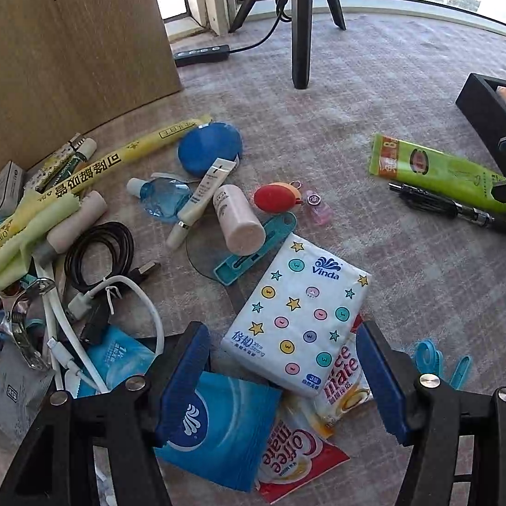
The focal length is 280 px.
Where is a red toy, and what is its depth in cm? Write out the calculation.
Location: (275, 199)
Edges: (274, 182), (279, 213)
Size in the image = √((279 − 274)² + (213 − 182)²) = 31 px
Real size ≈ 1.7 cm
Depth = focal length × real size / size in the image = 280 × 1.7 / 31 = 15.4 cm
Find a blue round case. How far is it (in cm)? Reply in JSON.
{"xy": [210, 148], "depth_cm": 19.4}
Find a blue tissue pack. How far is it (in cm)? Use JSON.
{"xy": [219, 431], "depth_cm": 12.4}
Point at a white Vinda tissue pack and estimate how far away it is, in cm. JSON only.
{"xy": [297, 312], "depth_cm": 13.5}
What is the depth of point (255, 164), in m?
0.205
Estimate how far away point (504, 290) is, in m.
0.170
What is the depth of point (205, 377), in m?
0.137
